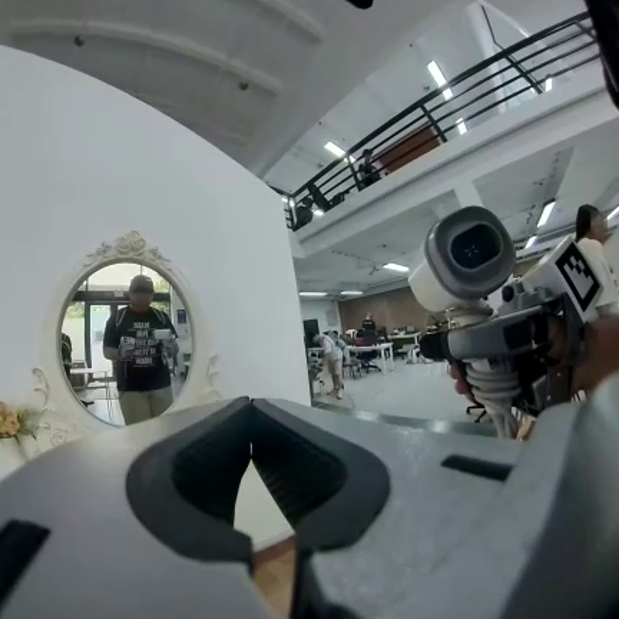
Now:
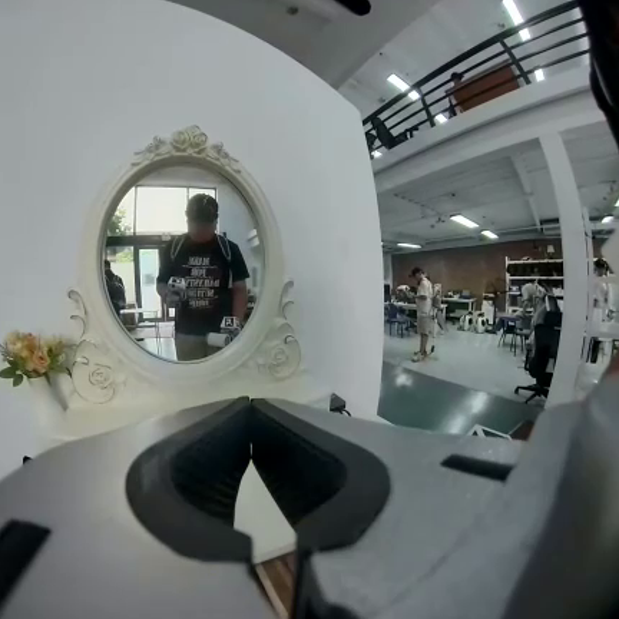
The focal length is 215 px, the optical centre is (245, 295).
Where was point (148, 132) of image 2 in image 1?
[98, 235]
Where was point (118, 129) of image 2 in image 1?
[74, 231]
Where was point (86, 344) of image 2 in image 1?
[48, 412]
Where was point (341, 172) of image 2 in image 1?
[261, 257]
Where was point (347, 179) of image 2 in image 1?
[266, 262]
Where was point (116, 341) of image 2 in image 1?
[72, 409]
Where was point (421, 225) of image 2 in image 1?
[361, 274]
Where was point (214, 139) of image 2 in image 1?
[150, 244]
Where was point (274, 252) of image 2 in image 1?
[201, 333]
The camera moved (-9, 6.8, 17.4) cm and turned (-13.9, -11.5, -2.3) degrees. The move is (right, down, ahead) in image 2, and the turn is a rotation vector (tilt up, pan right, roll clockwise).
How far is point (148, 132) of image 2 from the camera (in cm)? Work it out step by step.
Same point in image 1: (98, 235)
Lens distortion: too large to triangulate
Depth ~ 48.5 cm
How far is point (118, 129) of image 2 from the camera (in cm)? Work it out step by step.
Same point in image 1: (74, 231)
Lens distortion: too large to triangulate
Depth ~ 45.6 cm
